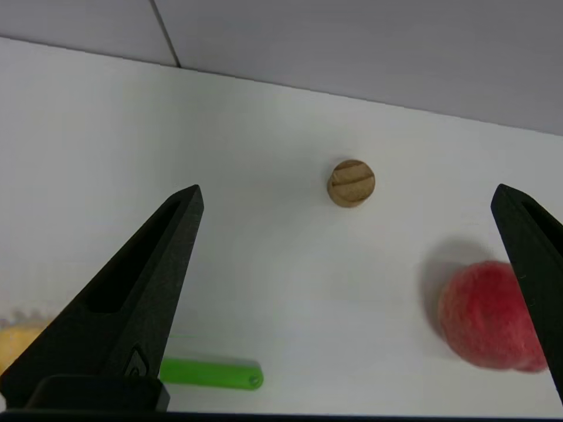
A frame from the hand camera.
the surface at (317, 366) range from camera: 27.4 centimeters
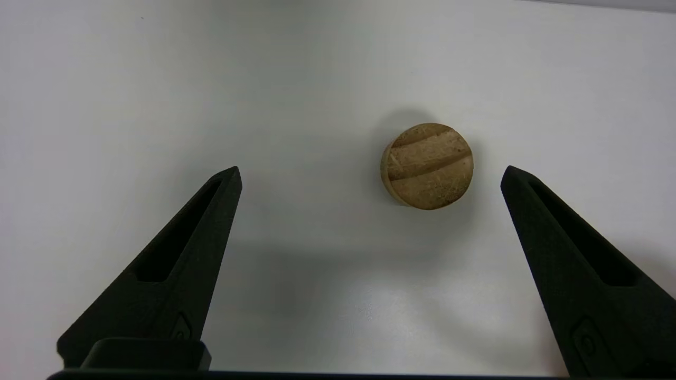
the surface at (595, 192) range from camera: 15.7 centimeters
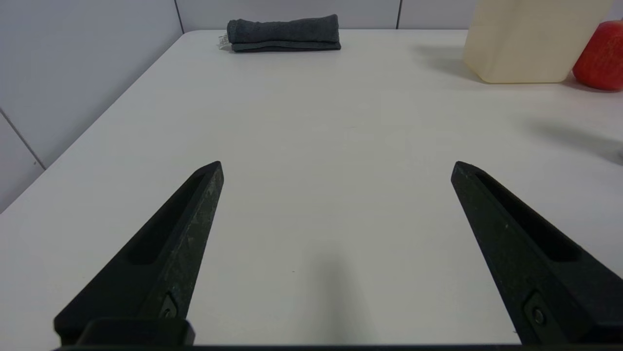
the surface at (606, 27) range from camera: 36.5 centimeters
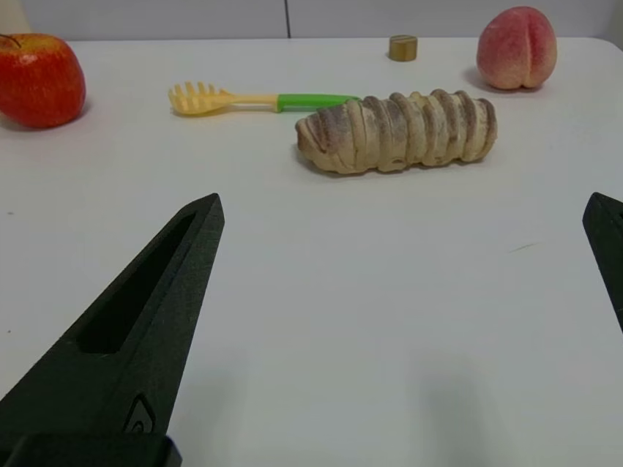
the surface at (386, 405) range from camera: 20.2 centimeters
